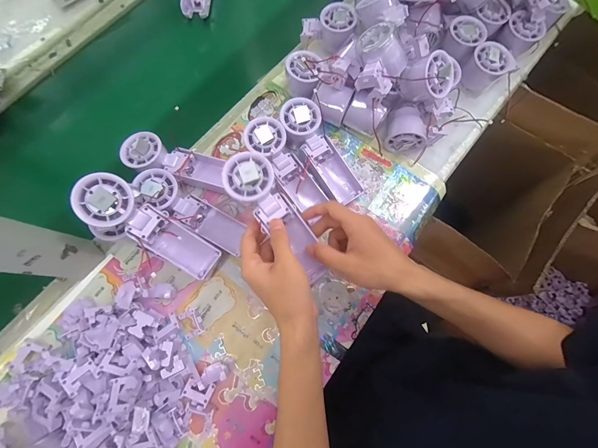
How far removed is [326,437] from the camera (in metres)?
0.305

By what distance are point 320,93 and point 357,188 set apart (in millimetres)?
151

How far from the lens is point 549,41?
20.06 inches

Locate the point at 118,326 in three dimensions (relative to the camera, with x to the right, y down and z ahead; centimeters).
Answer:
(-21.7, 12.4, 34.5)

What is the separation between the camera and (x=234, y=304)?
1.299ft

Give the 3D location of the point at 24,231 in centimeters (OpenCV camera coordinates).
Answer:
(-28.9, 0.8, 30.2)

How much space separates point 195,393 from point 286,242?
22.7 cm

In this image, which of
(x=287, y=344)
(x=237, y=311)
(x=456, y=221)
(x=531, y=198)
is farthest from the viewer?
(x=456, y=221)

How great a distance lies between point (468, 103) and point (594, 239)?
2.098ft

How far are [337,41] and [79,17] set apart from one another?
47.1 centimetres

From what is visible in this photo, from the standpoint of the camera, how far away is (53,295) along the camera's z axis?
40.1cm

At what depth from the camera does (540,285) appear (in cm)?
97.3

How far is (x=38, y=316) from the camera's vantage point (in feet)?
1.279

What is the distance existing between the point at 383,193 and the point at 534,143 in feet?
1.686

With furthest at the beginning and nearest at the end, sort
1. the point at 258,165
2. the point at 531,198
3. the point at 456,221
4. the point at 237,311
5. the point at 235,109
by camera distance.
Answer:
the point at 456,221 > the point at 531,198 > the point at 235,109 > the point at 237,311 > the point at 258,165

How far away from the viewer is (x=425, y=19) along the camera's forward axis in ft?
1.525

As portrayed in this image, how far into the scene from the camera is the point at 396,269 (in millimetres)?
301

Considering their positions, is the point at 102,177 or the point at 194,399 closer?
the point at 102,177

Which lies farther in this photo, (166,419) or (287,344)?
(166,419)

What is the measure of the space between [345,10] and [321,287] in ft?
1.423

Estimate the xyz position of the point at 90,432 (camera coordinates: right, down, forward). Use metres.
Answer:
(-0.235, 0.235, 0.322)

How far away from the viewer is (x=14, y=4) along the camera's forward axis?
0.521m

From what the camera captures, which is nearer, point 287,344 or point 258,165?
point 287,344
